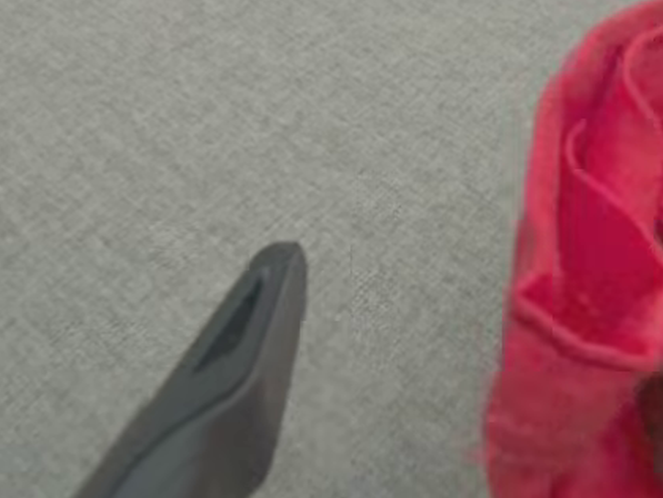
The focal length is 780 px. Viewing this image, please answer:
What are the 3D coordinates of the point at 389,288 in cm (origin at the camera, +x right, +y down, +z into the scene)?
(1.2, 0.8, 15.7)

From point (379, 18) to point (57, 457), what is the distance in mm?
135

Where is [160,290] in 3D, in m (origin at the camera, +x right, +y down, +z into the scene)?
(-0.034, 0.008, 0.166)

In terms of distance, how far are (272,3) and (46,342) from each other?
4.42 inches

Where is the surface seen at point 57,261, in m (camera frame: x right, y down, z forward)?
(-0.057, 0.002, 0.175)

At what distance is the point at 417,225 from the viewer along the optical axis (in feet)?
0.545

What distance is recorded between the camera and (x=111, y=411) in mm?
151

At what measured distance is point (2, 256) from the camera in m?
0.178

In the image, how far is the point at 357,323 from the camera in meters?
0.153

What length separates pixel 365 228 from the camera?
6.59 inches

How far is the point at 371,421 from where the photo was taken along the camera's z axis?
0.140 meters

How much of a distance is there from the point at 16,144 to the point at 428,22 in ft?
0.356

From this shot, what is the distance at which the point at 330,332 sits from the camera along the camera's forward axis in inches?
6.00

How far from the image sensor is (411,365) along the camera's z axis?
5.74 inches

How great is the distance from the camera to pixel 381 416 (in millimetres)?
140

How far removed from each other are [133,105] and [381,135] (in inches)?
2.49
